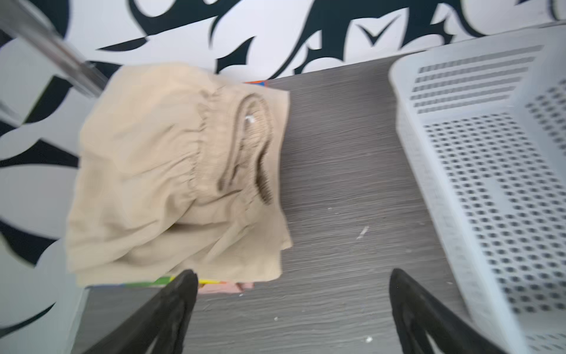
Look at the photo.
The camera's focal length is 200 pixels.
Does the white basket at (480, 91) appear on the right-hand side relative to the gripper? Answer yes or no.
Yes.
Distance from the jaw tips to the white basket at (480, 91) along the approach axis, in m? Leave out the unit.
0.286
